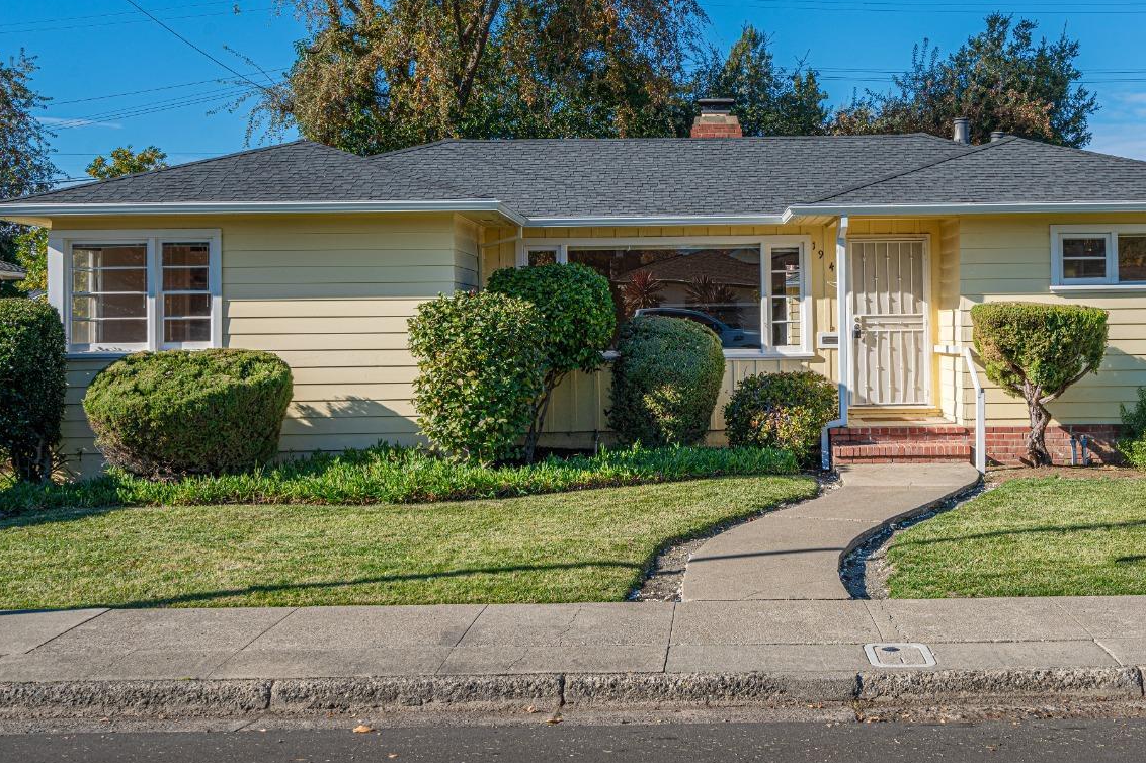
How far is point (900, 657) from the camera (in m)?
5.52
